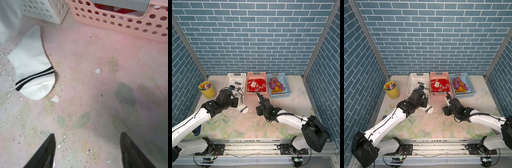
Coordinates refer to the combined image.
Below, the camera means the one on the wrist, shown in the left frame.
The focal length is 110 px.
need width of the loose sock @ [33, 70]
roughly 8.1 cm
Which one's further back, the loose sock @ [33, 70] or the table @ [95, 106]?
the loose sock
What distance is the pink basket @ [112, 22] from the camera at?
roughly 20.7 cm
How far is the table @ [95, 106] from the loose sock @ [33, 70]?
roughly 14.9 cm
